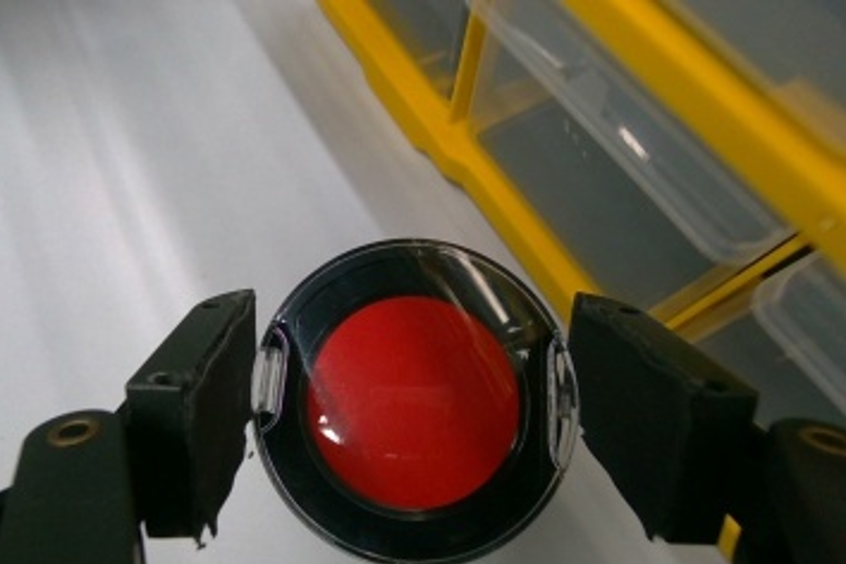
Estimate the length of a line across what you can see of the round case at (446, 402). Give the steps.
True size: about 5.1 cm
Edge pixels: (254, 402), (577, 402)
Size in the image = 577 - 254 = 323 px
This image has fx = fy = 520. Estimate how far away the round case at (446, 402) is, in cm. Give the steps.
Depth = focal length * true size / size in the image = 520 * 5.1 / 323 = 8.2 cm
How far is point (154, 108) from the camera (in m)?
0.270
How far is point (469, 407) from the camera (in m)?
0.083
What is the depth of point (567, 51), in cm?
14.6
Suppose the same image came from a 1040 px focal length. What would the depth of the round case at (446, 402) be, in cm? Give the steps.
Depth = focal length * true size / size in the image = 1040 * 5.1 / 323 = 16.4 cm
